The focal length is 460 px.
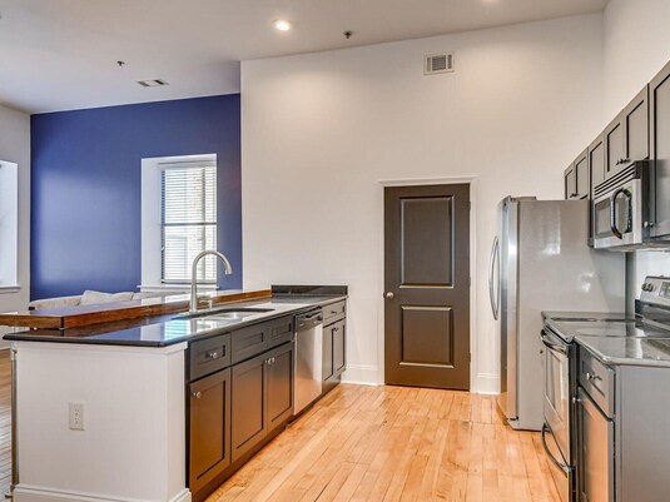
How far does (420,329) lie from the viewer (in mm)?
4587

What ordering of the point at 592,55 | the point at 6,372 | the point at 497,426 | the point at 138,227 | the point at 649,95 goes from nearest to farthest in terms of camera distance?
the point at 649,95
the point at 497,426
the point at 592,55
the point at 6,372
the point at 138,227

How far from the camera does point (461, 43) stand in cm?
454

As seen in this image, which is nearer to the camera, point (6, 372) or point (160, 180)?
point (6, 372)

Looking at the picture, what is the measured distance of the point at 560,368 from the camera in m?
2.41

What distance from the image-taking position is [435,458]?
2.96 m

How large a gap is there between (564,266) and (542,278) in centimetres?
18

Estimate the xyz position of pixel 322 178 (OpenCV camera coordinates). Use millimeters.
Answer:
(-131, -792, 5016)

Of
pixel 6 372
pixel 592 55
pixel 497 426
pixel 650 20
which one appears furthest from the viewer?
pixel 6 372

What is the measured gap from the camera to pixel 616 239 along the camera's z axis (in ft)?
8.22

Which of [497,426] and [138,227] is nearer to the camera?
[497,426]

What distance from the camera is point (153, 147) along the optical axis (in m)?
6.56

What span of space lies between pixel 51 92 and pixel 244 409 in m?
5.59

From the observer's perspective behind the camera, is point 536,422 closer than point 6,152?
Yes

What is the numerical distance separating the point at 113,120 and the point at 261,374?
17.6 feet

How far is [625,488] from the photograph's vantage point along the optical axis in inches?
64.8

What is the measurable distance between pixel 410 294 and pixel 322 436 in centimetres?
176

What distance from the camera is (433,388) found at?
453cm

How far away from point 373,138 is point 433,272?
1.54m

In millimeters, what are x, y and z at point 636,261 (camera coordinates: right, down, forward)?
(2098, 70, 3080)

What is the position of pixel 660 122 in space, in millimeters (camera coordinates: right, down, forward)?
(1463, -579, 1979)

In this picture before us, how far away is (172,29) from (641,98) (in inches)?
163

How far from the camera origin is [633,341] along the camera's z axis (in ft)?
6.70
